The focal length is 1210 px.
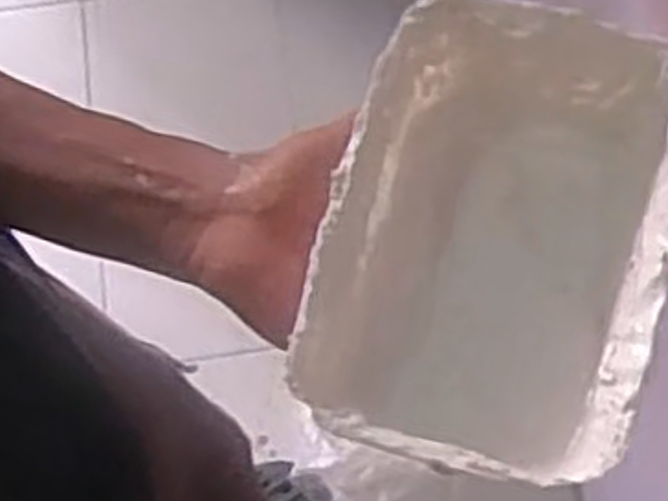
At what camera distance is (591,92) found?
1.567 ft

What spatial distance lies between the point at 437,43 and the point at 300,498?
1252 millimetres

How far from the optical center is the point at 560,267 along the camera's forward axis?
1.543ft

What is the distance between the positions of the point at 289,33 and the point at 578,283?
5.333 ft

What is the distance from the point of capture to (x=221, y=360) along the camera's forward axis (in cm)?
176.3

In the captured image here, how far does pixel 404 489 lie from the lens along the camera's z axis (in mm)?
1648

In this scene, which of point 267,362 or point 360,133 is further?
point 267,362

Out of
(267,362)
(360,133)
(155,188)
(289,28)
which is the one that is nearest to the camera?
(360,133)

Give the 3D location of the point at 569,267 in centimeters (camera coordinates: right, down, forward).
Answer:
(9.3, 0.7, 47.0)

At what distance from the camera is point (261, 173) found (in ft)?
1.57

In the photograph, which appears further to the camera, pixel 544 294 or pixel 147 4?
pixel 147 4

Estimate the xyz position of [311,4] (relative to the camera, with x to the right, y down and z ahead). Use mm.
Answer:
(-38, -415, 2039)

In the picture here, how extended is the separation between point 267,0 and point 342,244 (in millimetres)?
1668

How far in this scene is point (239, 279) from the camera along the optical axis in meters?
0.47

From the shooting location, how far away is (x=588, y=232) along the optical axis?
479mm

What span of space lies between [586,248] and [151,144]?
0.18 meters

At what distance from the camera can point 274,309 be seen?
1.534ft

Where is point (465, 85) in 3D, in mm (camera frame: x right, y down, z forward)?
(53, -67, 483)

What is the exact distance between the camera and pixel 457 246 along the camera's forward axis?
475mm

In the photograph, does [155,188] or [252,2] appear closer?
[155,188]

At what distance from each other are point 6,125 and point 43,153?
0.064ft

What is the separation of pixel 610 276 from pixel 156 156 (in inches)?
7.38

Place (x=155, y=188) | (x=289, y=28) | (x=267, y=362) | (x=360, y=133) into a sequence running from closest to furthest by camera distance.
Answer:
1. (x=360, y=133)
2. (x=155, y=188)
3. (x=267, y=362)
4. (x=289, y=28)
